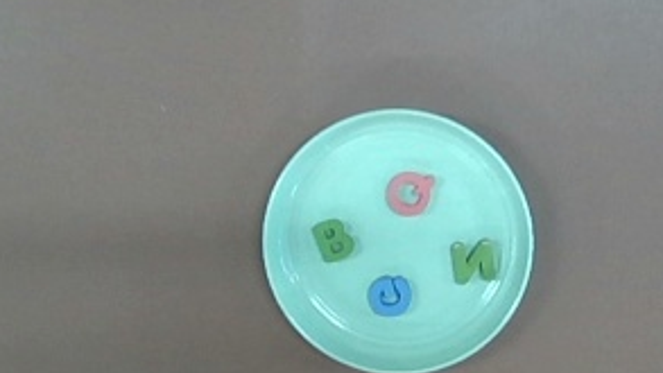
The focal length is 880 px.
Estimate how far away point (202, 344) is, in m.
0.689
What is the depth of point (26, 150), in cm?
66.5
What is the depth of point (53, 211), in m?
0.673
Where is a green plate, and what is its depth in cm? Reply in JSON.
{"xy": [399, 220], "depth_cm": 65.9}
